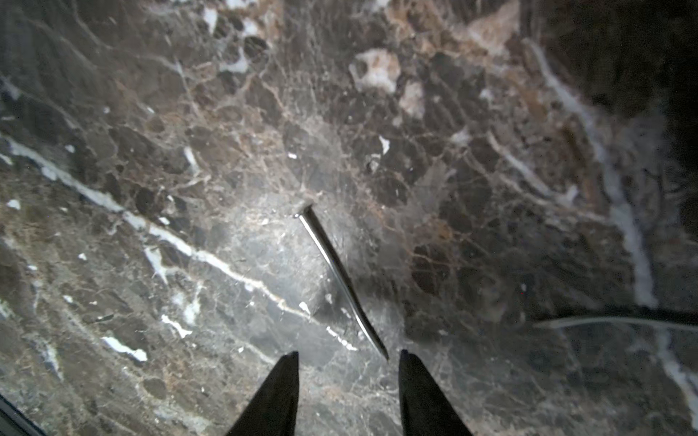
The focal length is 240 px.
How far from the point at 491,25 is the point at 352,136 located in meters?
0.051

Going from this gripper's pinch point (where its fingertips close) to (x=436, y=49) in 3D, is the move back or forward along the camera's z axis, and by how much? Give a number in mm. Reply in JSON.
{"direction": "back", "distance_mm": 18}

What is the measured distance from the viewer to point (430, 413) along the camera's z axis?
65 millimetres

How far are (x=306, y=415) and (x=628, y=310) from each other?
145mm

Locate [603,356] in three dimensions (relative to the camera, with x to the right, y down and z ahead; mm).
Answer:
(97, 47, 92)

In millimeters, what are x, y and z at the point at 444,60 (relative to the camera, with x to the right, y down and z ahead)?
(31, -49, 78)

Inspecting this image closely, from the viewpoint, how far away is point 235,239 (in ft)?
0.362

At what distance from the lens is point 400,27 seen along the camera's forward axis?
78mm

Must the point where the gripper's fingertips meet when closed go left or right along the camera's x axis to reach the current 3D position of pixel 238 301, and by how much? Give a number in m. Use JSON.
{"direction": "left", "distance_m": 0.053}

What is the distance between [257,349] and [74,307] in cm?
11.8

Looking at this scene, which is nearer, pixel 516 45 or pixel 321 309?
pixel 516 45

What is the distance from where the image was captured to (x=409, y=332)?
0.345ft

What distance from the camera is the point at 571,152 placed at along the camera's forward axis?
78 mm

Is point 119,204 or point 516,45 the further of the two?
point 119,204

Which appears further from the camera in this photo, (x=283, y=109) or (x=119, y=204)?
(x=119, y=204)

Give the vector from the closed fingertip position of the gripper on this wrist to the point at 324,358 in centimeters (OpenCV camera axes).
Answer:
(-1.1, 1.0, 2.2)

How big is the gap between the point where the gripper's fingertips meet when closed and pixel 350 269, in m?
0.034

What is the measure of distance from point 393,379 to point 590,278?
85 millimetres

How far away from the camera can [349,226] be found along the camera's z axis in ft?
0.322

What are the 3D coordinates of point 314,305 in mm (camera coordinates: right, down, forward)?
(-14, 35, 111)

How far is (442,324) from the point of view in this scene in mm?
101

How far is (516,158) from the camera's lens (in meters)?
0.081

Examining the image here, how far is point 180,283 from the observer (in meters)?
0.123

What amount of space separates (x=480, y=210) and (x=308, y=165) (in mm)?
65

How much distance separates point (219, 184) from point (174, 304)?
70 millimetres
